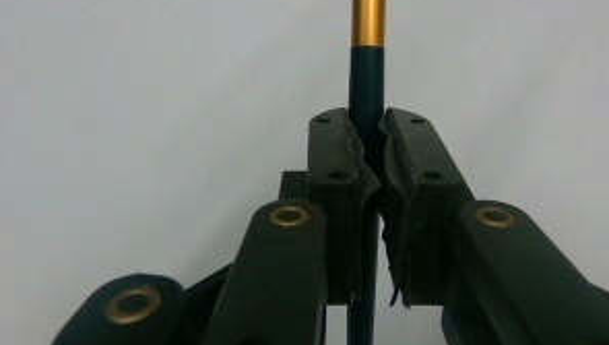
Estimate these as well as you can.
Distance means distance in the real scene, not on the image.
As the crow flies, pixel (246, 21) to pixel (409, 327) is 149 mm.
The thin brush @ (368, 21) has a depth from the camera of 86 mm.
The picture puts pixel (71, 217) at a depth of 186 mm.
